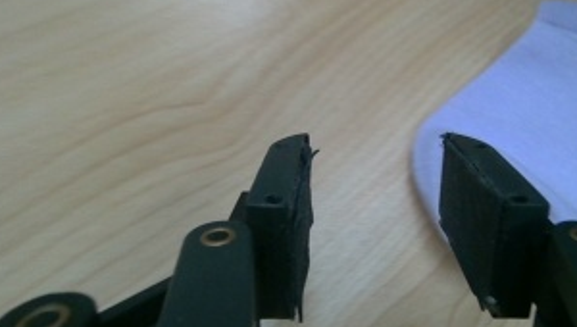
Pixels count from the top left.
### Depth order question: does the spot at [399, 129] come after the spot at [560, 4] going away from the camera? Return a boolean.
False

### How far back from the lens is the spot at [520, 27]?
I'd estimate 7.9 in.

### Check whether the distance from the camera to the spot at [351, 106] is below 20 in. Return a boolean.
True

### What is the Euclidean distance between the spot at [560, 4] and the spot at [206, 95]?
About 7.3 in apart.

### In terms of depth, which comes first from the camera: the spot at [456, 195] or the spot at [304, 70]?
Looks like the spot at [456, 195].

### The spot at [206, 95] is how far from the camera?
Looks like 7.0 in.

